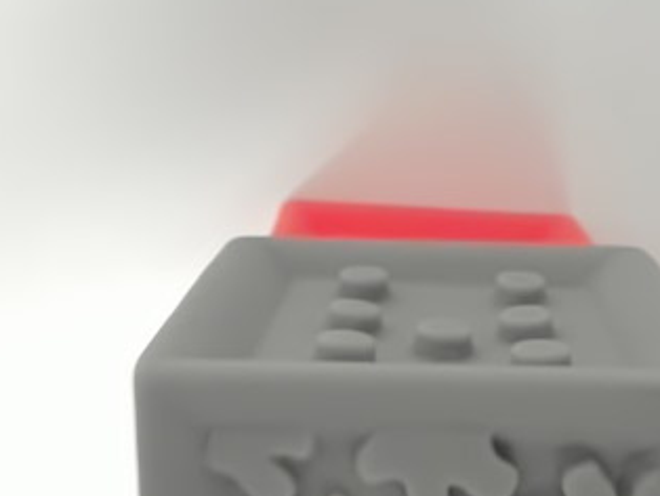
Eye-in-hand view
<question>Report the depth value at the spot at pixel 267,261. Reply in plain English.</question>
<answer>The distance from the camera to the spot at pixel 267,261 is 138 mm.</answer>
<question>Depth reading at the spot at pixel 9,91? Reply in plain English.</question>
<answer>The z-distance from the camera to the spot at pixel 9,91 is 199 mm.</answer>
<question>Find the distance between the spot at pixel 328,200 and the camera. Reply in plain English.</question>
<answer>Along the camera's viewing axis, the spot at pixel 328,200 is 197 mm out.</answer>
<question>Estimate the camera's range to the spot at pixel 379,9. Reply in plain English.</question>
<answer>The z-distance from the camera to the spot at pixel 379,9 is 190 mm.</answer>
